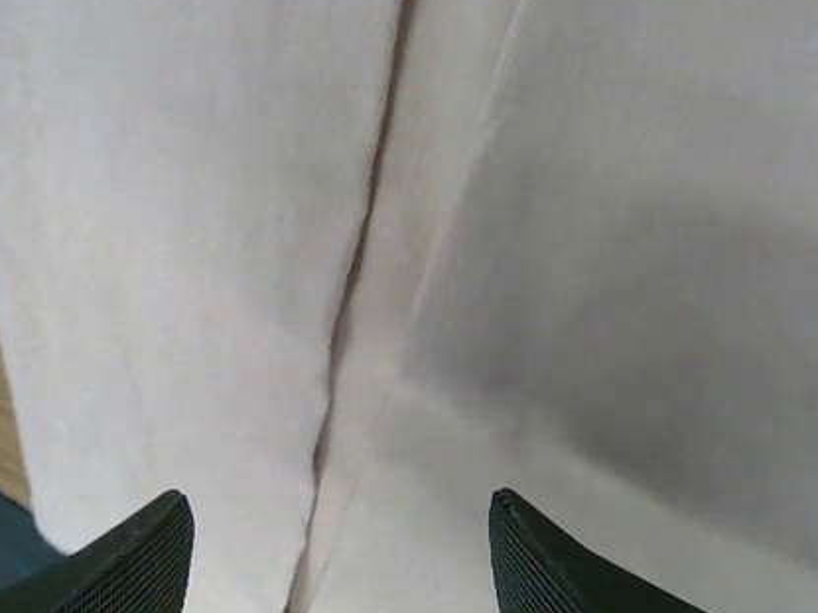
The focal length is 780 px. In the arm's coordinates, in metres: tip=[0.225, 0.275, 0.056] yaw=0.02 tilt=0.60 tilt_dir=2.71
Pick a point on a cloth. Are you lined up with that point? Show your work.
Cloth: pixel (702, 322)
Where the gripper would land, going straight down: (434, 401)
Gap right in the picture ~ 0.052 m
Gap up in the picture ~ 0.036 m
Picture right, in the arm's axes = (cos(yaw), sin(yaw)) = (cos(0.02), sin(0.02)) = (1.000, 0.020)
Picture up, in the arm's axes = (-sin(yaw), cos(yaw)) = (-0.020, 1.000)
Move = gap right * picture right + gap up * picture up = 0.052 * (1.000, 0.020) + 0.036 * (-0.020, 1.000) = (0.051, 0.037) m
Goal = tip + move = (0.225, 0.275) + (0.051, 0.037) = (0.276, 0.312) m
Length of the move = sqrt(0.051**2 + 0.037**2) = 0.063 m
Lined up (within 0.02 m)? 0.063 >= 0.02, so no
